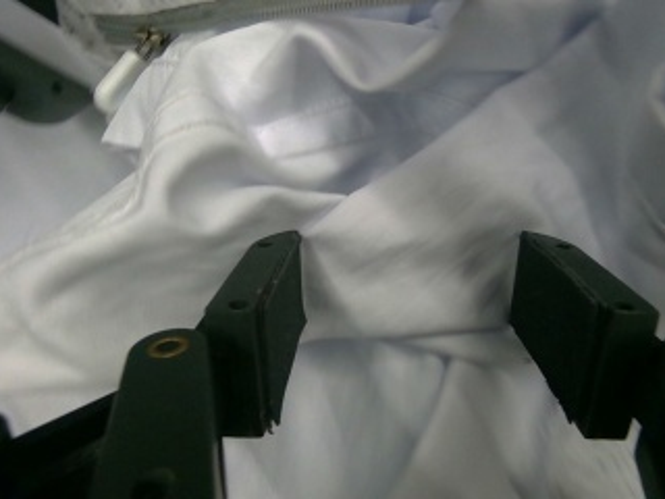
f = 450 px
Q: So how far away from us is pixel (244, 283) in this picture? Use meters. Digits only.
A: 0.081
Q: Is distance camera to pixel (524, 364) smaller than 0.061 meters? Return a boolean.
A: false
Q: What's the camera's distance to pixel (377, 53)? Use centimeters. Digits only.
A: 11.5
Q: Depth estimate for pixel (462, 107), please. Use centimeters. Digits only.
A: 11.6
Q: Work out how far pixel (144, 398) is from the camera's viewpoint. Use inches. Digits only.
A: 2.4
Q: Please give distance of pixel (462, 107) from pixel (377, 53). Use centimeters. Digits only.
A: 2.6
